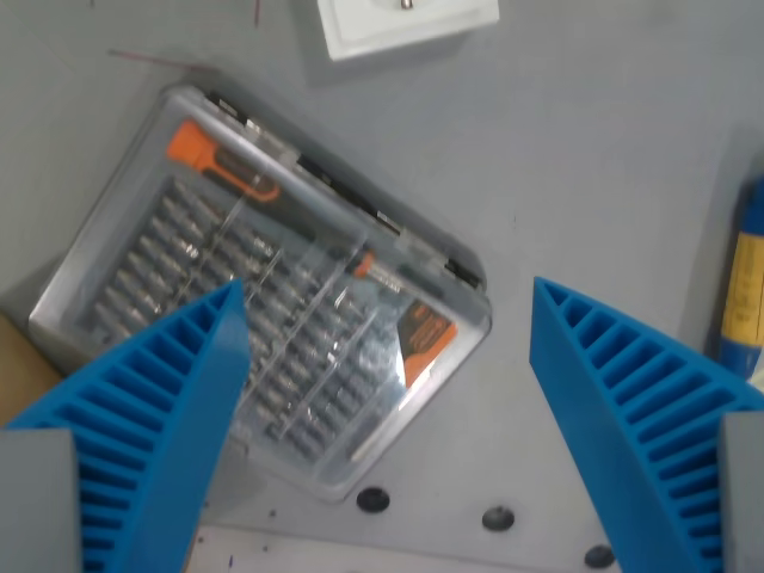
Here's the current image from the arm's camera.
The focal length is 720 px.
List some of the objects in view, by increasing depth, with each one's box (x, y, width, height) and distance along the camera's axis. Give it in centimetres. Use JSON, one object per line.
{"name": "orange black screwdriver handle", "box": [166, 121, 115, 82], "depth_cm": 29.5}
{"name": "metal screwdriver bit", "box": [175, 183, 49, 44], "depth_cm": 30.5}
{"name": "metal screwdriver bit", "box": [161, 197, 46, 48], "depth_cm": 30.9}
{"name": "metal screwdriver bit", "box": [229, 222, 49, 37], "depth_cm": 31.2}
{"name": "metal screwdriver bit", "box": [150, 216, 49, 44], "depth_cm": 31.2}
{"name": "metal screwdriver bit", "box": [138, 235, 49, 43], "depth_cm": 31.5}
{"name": "metal screwdriver bit", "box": [204, 255, 32, 28], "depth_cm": 31.6}
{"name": "metal screwdriver bit", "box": [217, 238, 50, 41], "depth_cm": 31.7}
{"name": "metal screwdriver bit", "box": [127, 252, 47, 44], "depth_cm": 31.8}
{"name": "metal screwdriver bit", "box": [116, 269, 48, 46], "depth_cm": 32.1}
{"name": "metal screwdriver bit", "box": [104, 286, 45, 42], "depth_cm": 32.4}
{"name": "metal screwdriver bit", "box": [94, 302, 39, 38], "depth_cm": 32.7}
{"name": "clear plastic screwdriver case", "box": [30, 86, 461, 414], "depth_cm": 32.8}
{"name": "metal screwdriver bit", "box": [248, 331, 24, 27], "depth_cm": 33.2}
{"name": "brown cardboard box", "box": [0, 315, 61, 111], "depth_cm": 33.2}
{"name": "metal screwdriver bit", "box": [272, 371, 29, 24], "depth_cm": 33.9}
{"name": "metal screwdriver bit", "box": [312, 394, 37, 37], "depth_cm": 34.4}
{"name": "metal screwdriver bit", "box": [304, 408, 31, 36], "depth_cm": 34.8}

